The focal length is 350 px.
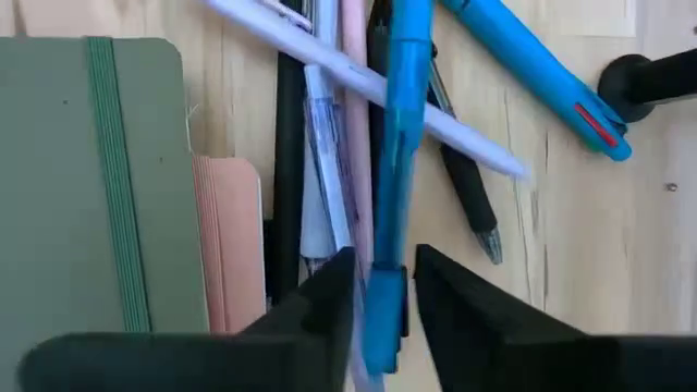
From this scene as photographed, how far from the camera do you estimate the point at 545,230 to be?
6.21 inches

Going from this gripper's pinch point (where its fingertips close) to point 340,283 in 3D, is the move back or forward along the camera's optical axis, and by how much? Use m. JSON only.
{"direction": "back", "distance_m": 0.031}

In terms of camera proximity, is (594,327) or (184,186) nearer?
(184,186)

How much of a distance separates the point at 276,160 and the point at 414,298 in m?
0.080

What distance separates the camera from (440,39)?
14.4 cm

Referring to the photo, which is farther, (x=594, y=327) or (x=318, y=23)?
(x=594, y=327)

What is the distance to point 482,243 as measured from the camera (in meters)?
0.149

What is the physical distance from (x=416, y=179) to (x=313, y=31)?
0.227 feet

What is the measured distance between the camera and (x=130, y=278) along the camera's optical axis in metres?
0.106

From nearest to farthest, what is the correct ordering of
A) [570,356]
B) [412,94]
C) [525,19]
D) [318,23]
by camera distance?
[570,356]
[412,94]
[318,23]
[525,19]

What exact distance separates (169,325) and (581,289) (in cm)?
17.2

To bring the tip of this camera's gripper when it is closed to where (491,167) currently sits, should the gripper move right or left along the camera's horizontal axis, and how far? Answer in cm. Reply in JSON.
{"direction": "right", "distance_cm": 4.3}

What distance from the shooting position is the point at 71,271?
0.102m

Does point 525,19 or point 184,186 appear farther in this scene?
point 525,19

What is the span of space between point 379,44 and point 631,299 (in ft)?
0.549

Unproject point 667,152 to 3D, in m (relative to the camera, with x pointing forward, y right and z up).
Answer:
(0.166, 0.151, 0.022)

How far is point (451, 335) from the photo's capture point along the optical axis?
76 mm

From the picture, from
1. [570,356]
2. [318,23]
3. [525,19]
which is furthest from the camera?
[525,19]

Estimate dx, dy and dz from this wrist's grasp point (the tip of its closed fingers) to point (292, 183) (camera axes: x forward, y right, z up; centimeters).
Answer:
(2.1, -3.2, 2.4)

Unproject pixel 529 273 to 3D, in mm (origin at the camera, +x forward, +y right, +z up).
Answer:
(158, 81, -33)

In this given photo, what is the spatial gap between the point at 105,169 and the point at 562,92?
0.167m

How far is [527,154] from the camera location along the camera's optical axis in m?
0.154

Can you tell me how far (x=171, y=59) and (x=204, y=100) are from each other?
28 millimetres

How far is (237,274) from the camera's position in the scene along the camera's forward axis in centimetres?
12.1

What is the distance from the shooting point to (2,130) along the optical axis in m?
0.096

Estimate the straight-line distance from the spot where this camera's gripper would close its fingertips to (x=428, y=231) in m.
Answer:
0.045

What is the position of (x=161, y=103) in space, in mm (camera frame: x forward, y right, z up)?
(103, -55, 28)
